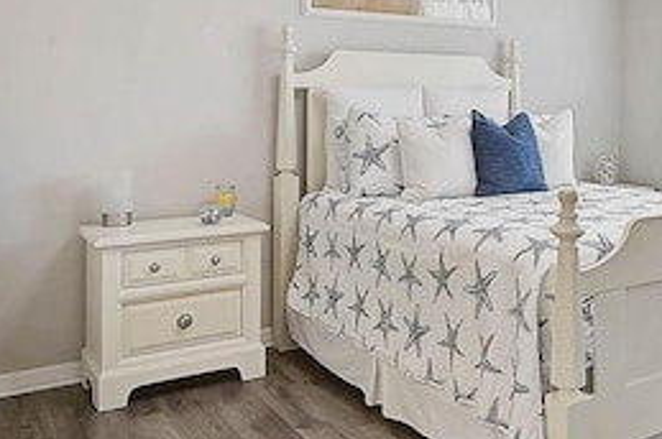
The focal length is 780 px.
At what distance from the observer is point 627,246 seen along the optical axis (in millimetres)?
2161

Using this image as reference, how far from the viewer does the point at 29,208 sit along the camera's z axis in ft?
11.7

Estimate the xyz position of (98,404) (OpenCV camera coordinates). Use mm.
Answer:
(-841, 682, 3413)

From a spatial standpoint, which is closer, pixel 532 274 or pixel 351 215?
pixel 532 274

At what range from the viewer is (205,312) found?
11.6 ft

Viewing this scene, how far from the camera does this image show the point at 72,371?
12.3 ft

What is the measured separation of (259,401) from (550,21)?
2754 mm

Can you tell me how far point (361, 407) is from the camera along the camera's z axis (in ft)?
10.6

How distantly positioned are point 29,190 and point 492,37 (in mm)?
2450

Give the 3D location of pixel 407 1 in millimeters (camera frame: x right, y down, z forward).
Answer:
(411, -1175, 4127)

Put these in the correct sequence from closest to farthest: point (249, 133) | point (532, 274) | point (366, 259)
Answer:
point (532, 274), point (366, 259), point (249, 133)

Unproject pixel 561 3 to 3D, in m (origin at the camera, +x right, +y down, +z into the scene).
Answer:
(1.42, -1.33, 4.59)

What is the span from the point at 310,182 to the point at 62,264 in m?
1.09

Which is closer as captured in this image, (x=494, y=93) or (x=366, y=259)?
(x=366, y=259)

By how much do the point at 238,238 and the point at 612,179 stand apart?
2.38m

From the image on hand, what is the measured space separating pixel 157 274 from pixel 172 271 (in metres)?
0.06

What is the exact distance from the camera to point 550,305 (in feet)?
7.28

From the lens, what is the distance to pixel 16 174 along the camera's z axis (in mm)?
3535

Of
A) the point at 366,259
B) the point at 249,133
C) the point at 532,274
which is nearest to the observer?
the point at 532,274

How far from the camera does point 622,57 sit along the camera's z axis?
482 centimetres

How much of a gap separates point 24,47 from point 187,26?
649 millimetres

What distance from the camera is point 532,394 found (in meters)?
2.22

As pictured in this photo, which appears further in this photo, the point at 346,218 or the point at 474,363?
the point at 346,218
